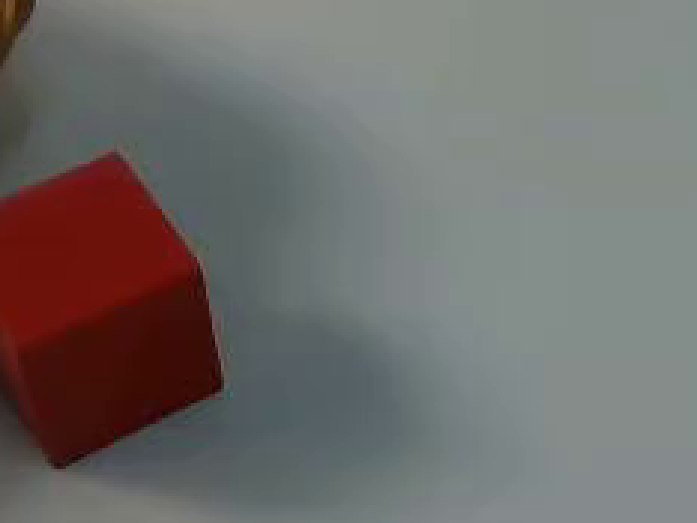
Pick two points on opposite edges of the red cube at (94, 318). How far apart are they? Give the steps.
Actual span ≈ 6.8 cm
Edge pixels: (31, 186), (147, 426)
Apparent span = sqrt((147 - 31)^2 + (426 - 186)^2) = 267 px
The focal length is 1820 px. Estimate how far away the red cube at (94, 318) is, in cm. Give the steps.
Depth = focal length * actual span / apparent span = 1820 * 6.8 / 267 = 46.4 cm
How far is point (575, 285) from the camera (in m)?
0.514
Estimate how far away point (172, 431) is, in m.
0.478
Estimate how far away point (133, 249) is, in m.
0.451
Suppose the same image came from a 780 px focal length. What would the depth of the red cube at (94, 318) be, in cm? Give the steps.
Depth = focal length * actual span / apparent span = 780 * 6.8 / 267 = 19.9 cm
